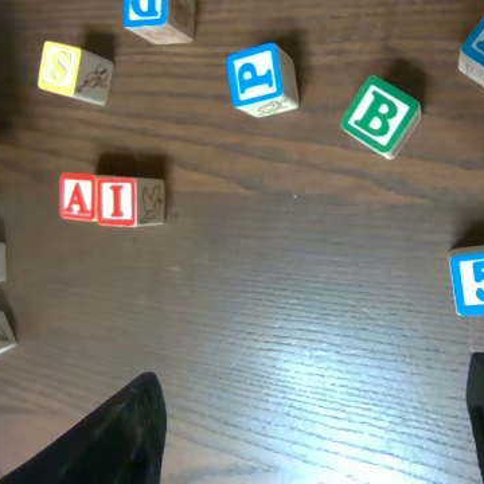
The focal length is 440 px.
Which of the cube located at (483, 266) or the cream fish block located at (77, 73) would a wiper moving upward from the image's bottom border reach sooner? the cube
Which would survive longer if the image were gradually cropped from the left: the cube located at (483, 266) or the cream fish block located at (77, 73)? the cube
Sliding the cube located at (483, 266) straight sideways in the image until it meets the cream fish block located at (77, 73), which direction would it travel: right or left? left
